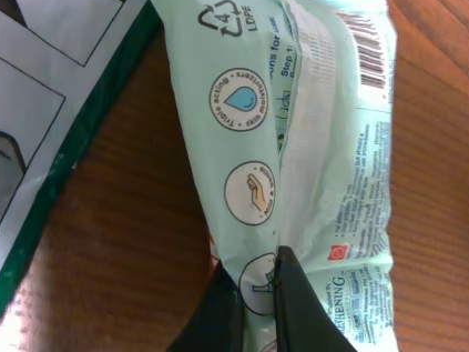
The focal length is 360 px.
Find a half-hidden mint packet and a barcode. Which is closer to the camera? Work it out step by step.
Half-hidden mint packet: at (283, 56), depth ≈ 8.6 cm
Barcode: at (374, 63), depth ≈ 11.0 cm
Depths: 8.6 < 11.0
Closer to the camera: half-hidden mint packet
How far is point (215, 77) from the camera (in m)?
0.08
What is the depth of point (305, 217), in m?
0.10
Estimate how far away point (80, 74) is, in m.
0.09
